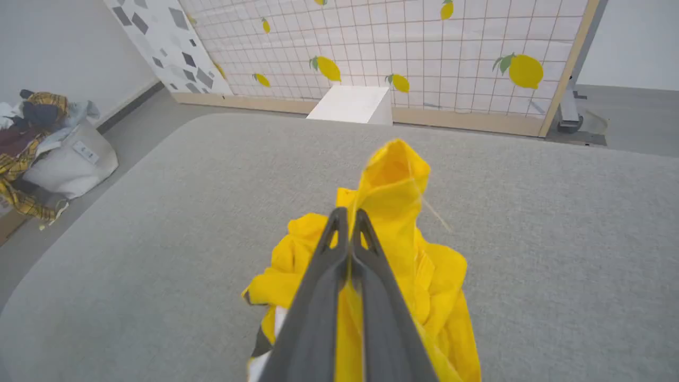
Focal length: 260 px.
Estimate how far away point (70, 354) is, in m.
0.275
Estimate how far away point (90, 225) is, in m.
0.415
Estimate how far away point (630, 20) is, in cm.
62.5
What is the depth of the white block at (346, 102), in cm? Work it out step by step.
Actual size ≈ 24.4 cm
Edge pixels: (319, 101), (390, 106)
Apparent size = √((390 − 319)² + (106 − 101)²) = 71 px
Distance = focal length × actual size / apparent size = 260 × 24.4 / 71 = 89.4 cm
